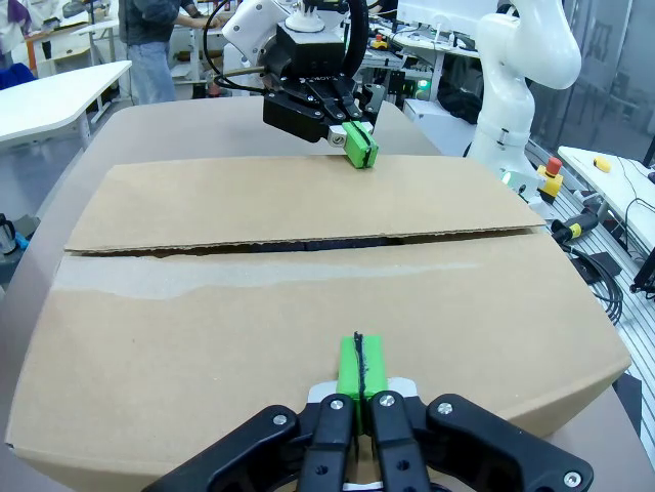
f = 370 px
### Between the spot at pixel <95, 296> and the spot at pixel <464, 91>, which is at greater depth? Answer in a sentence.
Of the spot at pixel <95, 296> and the spot at pixel <464, 91>, the one with the larger depth is the spot at pixel <464, 91>.

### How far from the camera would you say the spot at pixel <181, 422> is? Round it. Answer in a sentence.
Along the camera's viewing axis, the spot at pixel <181, 422> is 0.12 metres out.

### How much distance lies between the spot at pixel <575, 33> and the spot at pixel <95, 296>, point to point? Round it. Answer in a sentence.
The Euclidean distance from the spot at pixel <575, 33> to the spot at pixel <95, 296> measures 3.70 metres.

